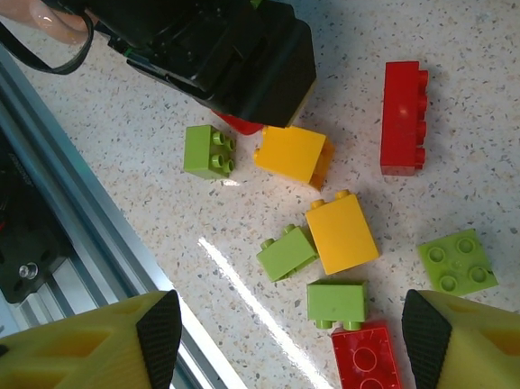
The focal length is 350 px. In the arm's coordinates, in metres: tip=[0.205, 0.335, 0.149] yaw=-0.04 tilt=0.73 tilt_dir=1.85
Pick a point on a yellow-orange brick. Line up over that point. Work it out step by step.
Yellow-orange brick: at (340, 232)
Where the gripper would land: (345, 282)
Gap right in the image ≈ -0.001 m
Gap up in the image ≈ 0.027 m
Image right, in the arm's axes = (cos(yaw), sin(yaw)) = (cos(-0.04), sin(-0.04)) = (0.999, -0.040)
Image up, in the arm's axes = (-sin(yaw), cos(yaw)) = (0.040, 0.999)
Move = gap right · image right + gap up · image up = -0.001 · (0.999, -0.040) + 0.027 · (0.040, 0.999) = (0.000, 0.027) m
Target = tip + move = (0.205, 0.335) + (0.000, 0.027) = (0.205, 0.362) m
Distance to move = √(0.000² + 0.027²) = 0.027 m
Already lined up (within 0.02 m)? 0.027 ≥ 0.02, so no
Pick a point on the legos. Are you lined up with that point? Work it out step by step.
Legos: at (457, 262)
Where the gripper would land: (345, 282)
Gap right in the image ≈ 0.060 m
Gap up in the image ≈ 0.009 m
Image right, in the arm's axes = (cos(yaw), sin(yaw)) = (cos(-0.04), sin(-0.04)) = (0.999, -0.040)
Image up, in the arm's axes = (-sin(yaw), cos(yaw)) = (0.040, 0.999)
Move = gap right · image right + gap up · image up = 0.060 · (0.999, -0.040) + 0.009 · (0.040, 0.999) = (0.060, 0.007) m
Target = tip + move = (0.205, 0.335) + (0.060, 0.007) = (0.265, 0.342) m
Distance to move = √(0.060² + 0.007²) = 0.060 m
Lined up (within 0.02 m)? 0.060 ≥ 0.02, so no
